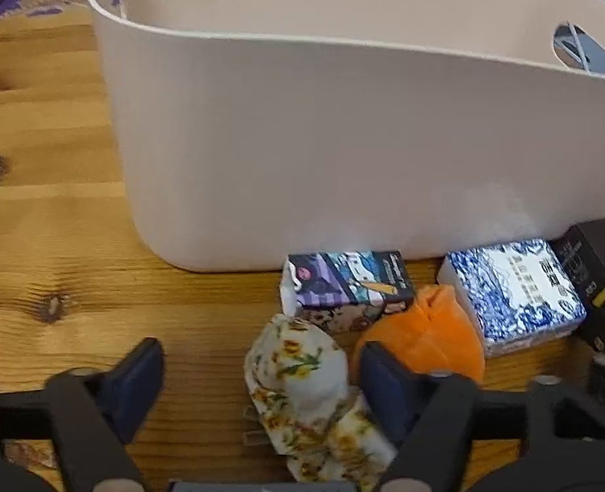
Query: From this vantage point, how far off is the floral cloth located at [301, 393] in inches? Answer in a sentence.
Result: The distance from the camera to the floral cloth located at [301, 393] is 5.5 inches.
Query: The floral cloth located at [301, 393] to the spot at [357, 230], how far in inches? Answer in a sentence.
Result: A string stretched from the floral cloth located at [301, 393] to the spot at [357, 230] would measure 2.9 inches.
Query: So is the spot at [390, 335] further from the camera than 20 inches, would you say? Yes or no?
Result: no
